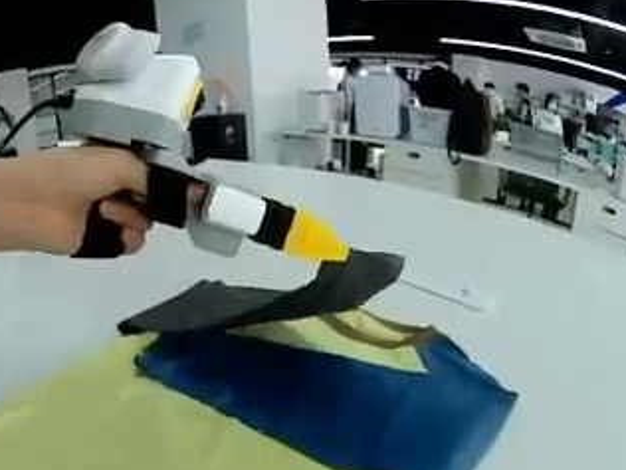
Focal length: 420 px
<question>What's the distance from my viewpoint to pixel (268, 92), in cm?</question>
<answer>Approx. 291.4 cm</answer>
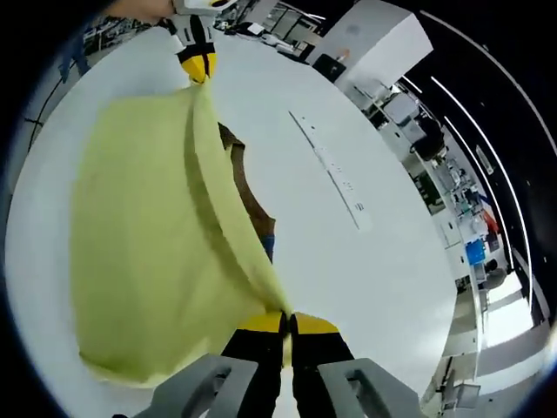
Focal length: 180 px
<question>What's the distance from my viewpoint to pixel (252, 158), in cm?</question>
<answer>Approx. 22.5 cm</answer>
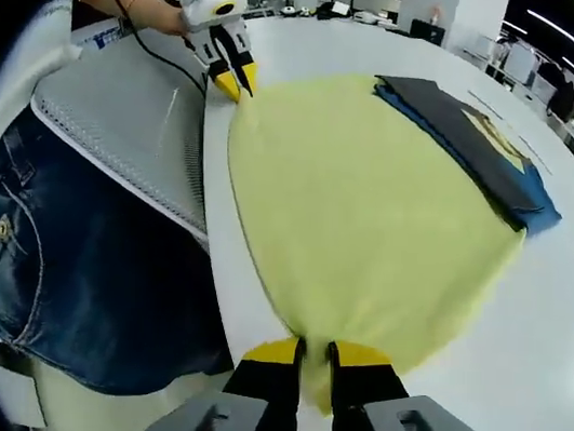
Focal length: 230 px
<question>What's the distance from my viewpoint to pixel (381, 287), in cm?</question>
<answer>Approx. 12.7 cm</answer>
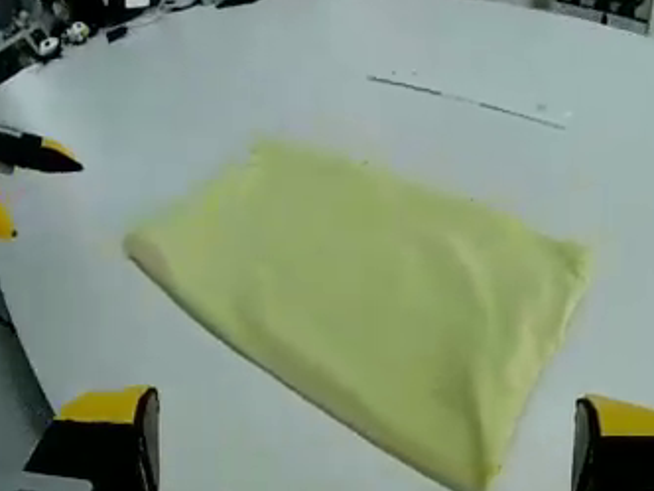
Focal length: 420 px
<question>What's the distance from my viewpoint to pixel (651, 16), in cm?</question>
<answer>Approx. 139.5 cm</answer>
